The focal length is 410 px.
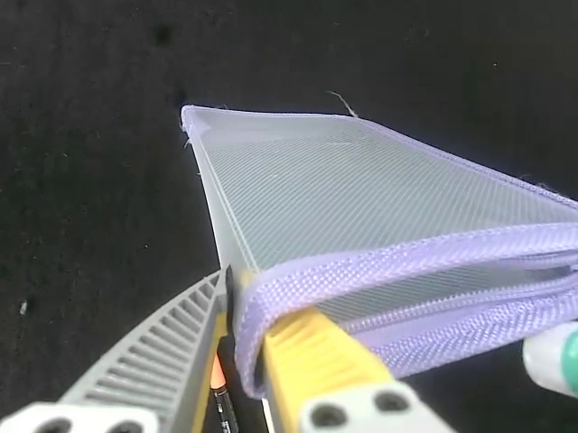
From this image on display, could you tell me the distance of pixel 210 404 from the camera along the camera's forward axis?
0.288 meters

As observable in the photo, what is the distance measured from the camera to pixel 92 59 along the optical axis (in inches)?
10.69

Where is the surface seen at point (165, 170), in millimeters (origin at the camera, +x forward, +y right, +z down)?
(279, -77, -28)

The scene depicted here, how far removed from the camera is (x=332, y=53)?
29.4 centimetres

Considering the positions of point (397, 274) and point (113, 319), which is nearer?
point (397, 274)

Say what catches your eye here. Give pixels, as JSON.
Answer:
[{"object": "mesh pouch", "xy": [361, 199]}]

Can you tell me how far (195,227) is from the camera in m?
0.283

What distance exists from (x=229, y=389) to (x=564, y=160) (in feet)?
1.009

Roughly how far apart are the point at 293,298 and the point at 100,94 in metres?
0.228

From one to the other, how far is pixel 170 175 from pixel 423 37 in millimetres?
209

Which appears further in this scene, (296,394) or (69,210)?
(69,210)

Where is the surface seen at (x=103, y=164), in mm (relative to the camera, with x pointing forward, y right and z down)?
(273, -116, -31)

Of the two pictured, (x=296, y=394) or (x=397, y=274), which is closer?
(x=296, y=394)

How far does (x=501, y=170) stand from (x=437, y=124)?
0.063 m

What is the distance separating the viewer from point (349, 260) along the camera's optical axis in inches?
4.46

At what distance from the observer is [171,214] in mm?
280

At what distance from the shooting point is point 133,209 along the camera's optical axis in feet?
0.907

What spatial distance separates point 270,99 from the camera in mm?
289
